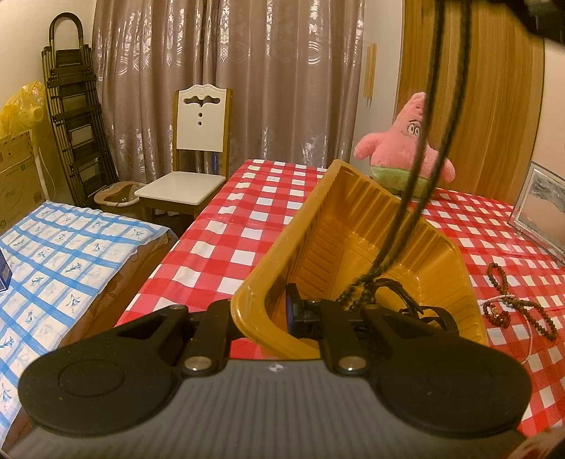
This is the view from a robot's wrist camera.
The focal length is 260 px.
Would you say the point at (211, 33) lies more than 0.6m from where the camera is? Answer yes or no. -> Yes.
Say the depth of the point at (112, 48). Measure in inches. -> 50.7in.
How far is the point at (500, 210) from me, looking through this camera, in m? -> 0.522m.
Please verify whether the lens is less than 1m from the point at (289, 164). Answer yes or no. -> Yes.
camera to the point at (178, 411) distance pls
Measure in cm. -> 3.9cm.
